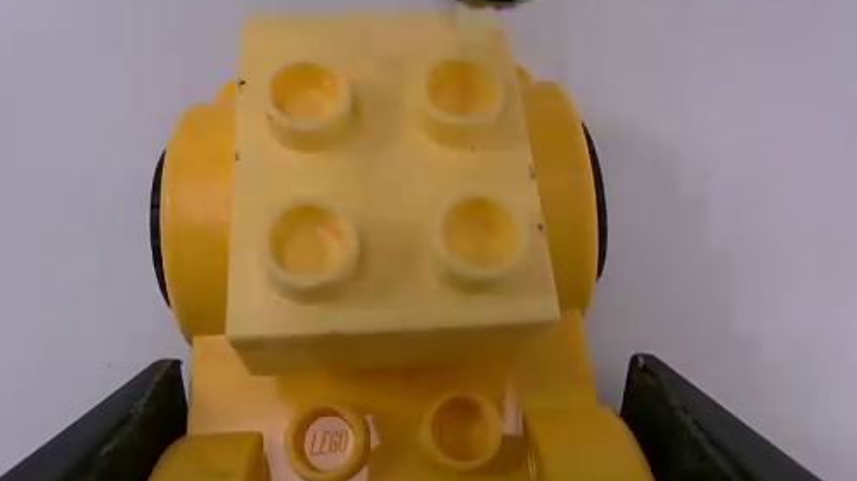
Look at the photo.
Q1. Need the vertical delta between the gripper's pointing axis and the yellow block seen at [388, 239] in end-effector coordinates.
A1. Up: 3.2 cm.

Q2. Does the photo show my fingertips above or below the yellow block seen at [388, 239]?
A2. Below.

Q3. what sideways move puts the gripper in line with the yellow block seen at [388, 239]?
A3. Left: 0.2 cm.

